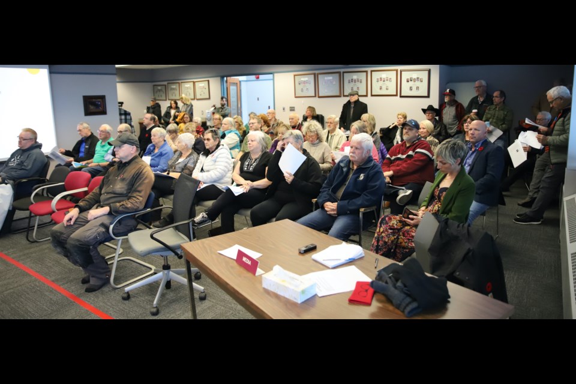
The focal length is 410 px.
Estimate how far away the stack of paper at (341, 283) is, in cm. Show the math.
Endpoints: (302, 276), (371, 279)
Physical span ≈ 33.2 cm
Span in pixels = √((371 - 302)² + (279 - 276)²) = 69 px
Distance from the camera = focal length · physical span / span in pixels = 410 · 33.2 / 69 = 197.3 cm
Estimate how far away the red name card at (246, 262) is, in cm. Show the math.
Endpoints: (236, 255), (258, 269)
Physical span ≈ 13.4 cm
Span in pixels = √((258 - 236)² + (269 - 255)²) = 26 px
Distance from the camera = focal length · physical span / span in pixels = 410 · 13.4 / 26 = 211.3 cm
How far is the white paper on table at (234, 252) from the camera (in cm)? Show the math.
Endpoints: (219, 253), (260, 253)
Physical span ≈ 23.8 cm
Span in pixels = 260 - 219 = 41 px
Distance from the camera = focal length · physical span / span in pixels = 410 · 23.8 / 41 = 238.0 cm
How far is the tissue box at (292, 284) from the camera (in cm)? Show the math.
Endpoints: (264, 273), (314, 296)
Physical span ≈ 24.5 cm
Span in pixels = √((314 - 264)² + (296 - 273)²) = 55 px
Distance from the camera = focal length · physical span / span in pixels = 410 · 24.5 / 55 = 182.6 cm
